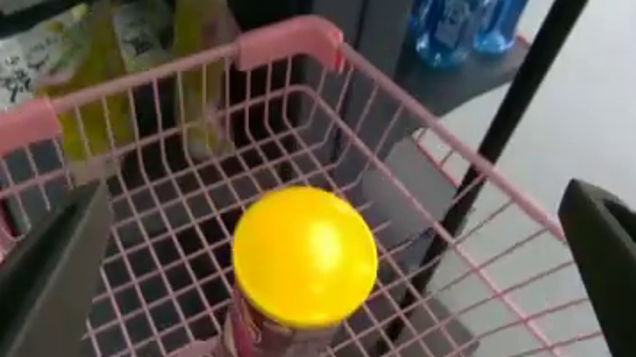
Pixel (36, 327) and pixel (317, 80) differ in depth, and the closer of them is pixel (36, 327).
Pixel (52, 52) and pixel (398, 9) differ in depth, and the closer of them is pixel (398, 9).
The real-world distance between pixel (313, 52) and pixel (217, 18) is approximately 12.9 cm.
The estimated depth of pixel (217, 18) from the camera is 57.8 cm.
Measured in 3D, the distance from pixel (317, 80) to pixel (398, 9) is 9.9 cm.
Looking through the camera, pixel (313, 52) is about 50.5 cm away.
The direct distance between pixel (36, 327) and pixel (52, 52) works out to 64.2 cm.
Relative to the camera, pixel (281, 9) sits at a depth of 52.0 cm.
